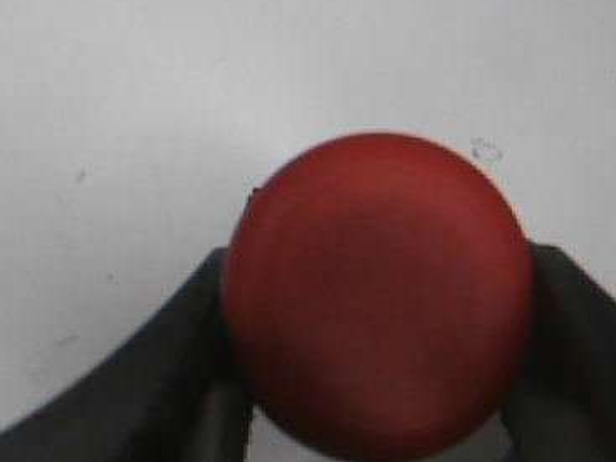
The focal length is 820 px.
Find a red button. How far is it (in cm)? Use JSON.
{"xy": [378, 274], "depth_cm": 10.0}
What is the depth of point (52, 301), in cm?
19.2
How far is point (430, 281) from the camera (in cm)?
10.1
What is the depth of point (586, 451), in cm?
8.9
